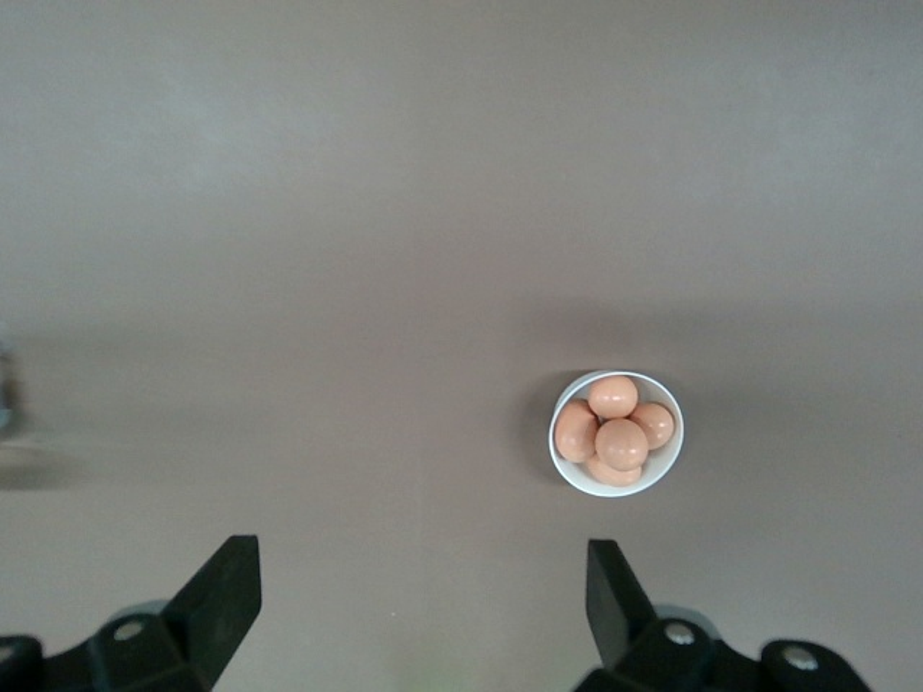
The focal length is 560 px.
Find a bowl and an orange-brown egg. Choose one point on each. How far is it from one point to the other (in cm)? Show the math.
Bowl: pixel (661, 460), depth ≈ 49.9 cm
Orange-brown egg: pixel (620, 438), depth ≈ 45.8 cm
Gap across the image ≈ 5.5 cm
Depth gap = 49.9 − 45.8 = 4.1 cm
Total distance = √(gap across the image² + depth gap²) = √(5.5² + 4.1²) = 6.9 cm
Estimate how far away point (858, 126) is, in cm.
47.1
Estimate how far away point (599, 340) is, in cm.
51.5
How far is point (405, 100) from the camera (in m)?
0.461
